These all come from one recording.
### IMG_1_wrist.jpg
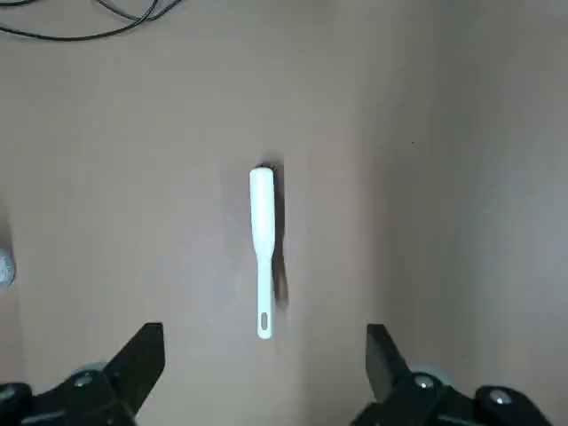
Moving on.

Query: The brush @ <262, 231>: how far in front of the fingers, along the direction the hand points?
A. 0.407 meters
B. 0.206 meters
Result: A.
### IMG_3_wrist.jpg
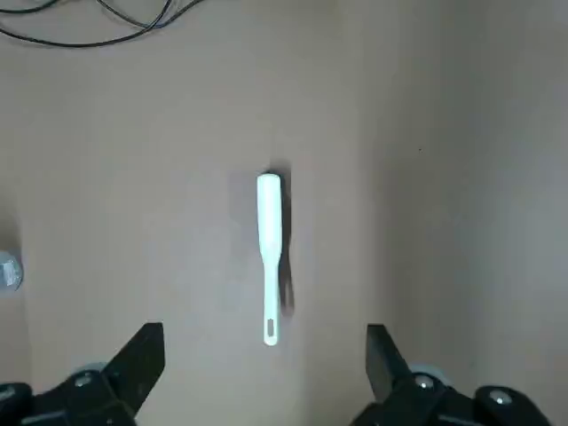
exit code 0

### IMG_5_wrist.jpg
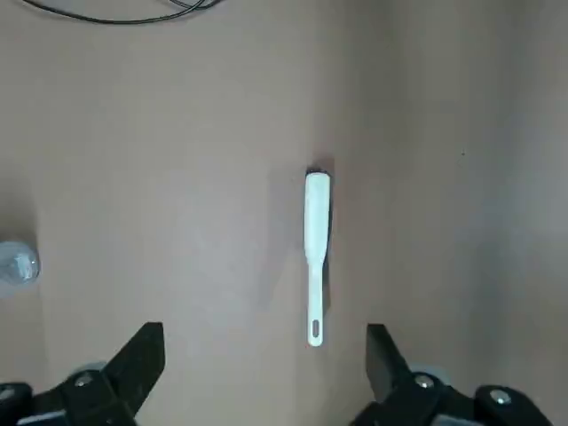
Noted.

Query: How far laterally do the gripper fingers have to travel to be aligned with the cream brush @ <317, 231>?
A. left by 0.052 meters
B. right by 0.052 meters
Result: B.
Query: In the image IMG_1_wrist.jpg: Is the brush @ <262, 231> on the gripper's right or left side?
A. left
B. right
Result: A.
